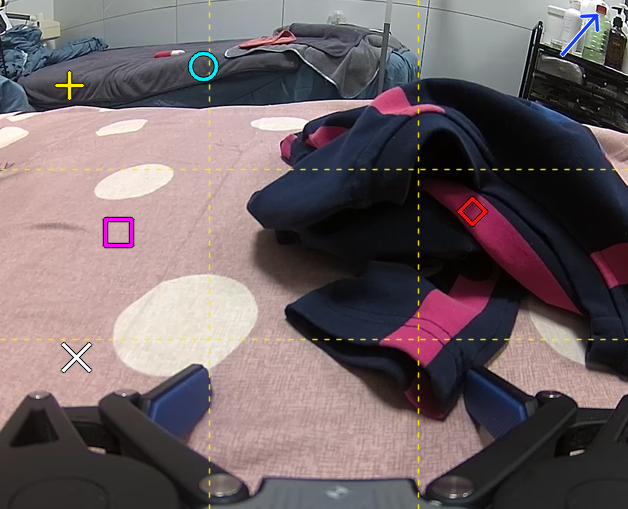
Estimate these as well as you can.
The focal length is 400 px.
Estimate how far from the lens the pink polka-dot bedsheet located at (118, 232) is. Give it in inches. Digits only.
9.1
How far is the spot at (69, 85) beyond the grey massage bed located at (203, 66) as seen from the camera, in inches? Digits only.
6.4
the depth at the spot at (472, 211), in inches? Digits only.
6.6
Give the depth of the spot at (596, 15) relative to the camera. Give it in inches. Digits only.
27.6
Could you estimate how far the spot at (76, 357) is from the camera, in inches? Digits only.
5.6
